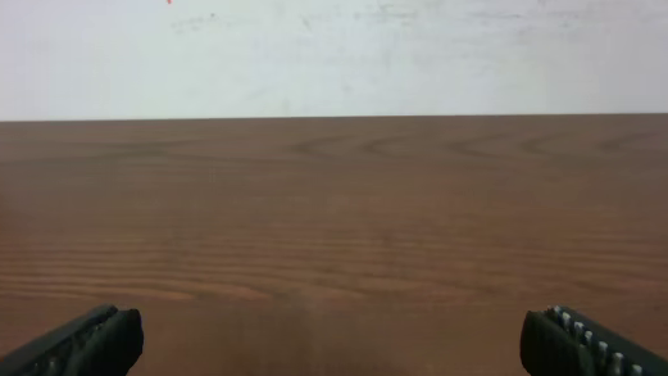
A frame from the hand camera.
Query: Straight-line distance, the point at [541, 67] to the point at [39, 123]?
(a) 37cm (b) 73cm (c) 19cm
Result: (b)
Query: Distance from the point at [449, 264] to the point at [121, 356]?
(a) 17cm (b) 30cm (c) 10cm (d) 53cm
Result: (b)
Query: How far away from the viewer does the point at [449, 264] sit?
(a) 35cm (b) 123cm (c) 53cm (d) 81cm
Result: (a)
